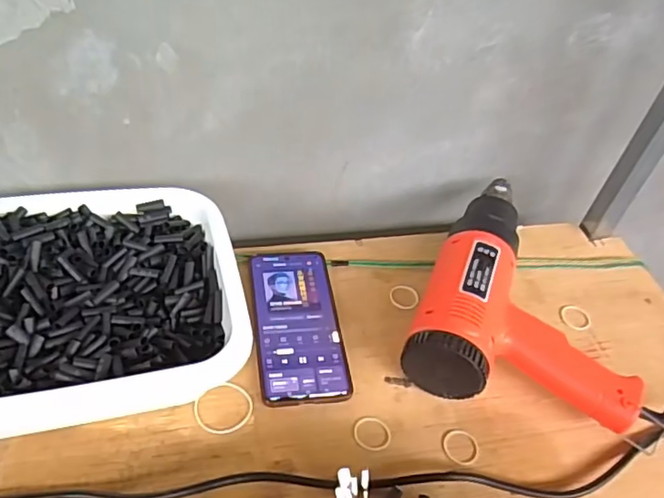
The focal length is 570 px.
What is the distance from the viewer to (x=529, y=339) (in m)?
0.503

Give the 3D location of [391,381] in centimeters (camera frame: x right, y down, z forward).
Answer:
(5.2, 11.6, 50.7)

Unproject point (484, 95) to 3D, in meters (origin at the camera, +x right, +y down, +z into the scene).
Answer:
(0.162, -0.163, 0.620)

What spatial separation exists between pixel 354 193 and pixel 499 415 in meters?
0.284

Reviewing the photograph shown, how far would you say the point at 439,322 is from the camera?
0.470 meters

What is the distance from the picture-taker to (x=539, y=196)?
742 mm

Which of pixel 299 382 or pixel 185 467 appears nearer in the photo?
pixel 185 467

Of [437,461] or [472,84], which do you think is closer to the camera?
[437,461]

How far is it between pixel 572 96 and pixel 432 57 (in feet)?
0.630

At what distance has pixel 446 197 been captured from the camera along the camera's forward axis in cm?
72.7

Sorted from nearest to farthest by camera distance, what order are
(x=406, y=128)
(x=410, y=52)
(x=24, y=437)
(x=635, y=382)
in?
(x=24, y=437) → (x=635, y=382) → (x=410, y=52) → (x=406, y=128)

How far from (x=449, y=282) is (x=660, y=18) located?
38.3 centimetres

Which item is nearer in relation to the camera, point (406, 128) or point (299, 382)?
point (299, 382)

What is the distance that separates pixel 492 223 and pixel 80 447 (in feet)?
1.361

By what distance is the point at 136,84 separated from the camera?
51.3 cm

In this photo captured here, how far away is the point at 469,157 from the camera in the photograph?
678 mm

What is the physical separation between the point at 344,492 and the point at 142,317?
0.216m

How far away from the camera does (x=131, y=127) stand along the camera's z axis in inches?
21.43

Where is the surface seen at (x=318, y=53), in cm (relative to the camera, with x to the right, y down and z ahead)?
(-1.3, -18.4, 54.1)

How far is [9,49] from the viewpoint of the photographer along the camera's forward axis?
1.523ft

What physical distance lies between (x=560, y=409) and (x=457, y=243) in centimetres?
17.2

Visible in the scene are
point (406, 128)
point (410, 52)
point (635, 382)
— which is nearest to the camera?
point (635, 382)

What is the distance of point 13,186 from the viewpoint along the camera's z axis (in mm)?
553
